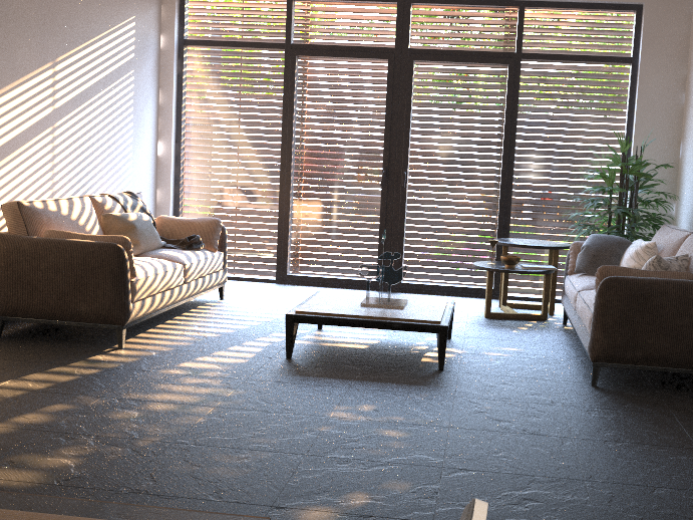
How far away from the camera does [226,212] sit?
925 cm

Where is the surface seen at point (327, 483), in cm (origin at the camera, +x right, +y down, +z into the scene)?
(-8, 90, 357)

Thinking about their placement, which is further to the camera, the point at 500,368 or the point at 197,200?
the point at 197,200

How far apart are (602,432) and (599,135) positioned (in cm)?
479

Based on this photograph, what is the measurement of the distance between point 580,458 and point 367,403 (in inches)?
48.7

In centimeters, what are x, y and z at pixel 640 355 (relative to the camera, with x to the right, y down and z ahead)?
(177, 58, 526)

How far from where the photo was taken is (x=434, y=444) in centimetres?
412

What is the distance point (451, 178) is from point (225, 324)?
3.12 meters

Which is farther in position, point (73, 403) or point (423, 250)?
point (423, 250)

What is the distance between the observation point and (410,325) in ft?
18.4

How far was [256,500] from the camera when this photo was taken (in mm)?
3364

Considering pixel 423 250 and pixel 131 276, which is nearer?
pixel 131 276

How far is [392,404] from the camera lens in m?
4.78

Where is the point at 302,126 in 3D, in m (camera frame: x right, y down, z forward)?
(-0.44, -1.35, 9.03)

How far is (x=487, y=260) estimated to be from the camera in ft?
29.1

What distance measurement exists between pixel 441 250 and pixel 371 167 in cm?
110

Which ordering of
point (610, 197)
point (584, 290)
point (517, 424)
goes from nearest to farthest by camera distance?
point (517, 424), point (584, 290), point (610, 197)

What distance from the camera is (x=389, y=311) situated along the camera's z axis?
232 inches

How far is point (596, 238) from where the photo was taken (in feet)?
23.2

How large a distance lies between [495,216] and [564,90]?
1.39 meters

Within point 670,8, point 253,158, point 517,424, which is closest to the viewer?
point 517,424

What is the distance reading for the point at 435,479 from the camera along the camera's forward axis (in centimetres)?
366

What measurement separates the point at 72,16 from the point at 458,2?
11.8 feet
